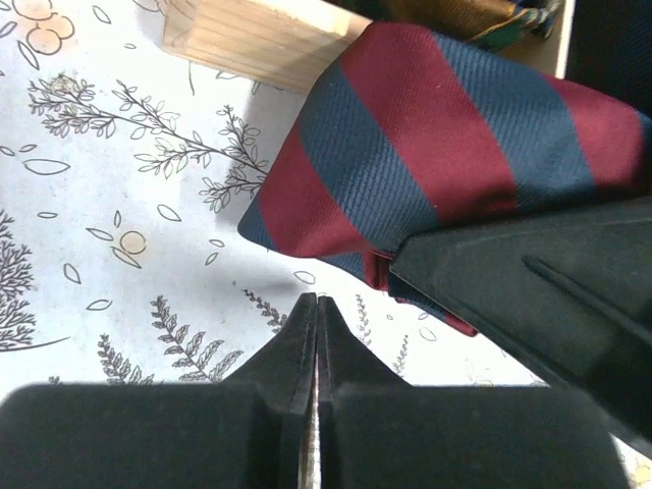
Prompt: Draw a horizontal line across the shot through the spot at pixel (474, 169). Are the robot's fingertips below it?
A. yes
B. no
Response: A.

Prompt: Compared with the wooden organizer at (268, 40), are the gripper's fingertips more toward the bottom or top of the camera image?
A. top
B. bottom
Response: B.

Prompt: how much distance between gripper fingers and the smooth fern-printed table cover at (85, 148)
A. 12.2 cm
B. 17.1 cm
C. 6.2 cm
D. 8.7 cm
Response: D.

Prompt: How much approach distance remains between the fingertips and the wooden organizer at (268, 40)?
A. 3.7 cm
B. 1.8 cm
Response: A.

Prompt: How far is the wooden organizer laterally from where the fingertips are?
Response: left by 1.3 cm

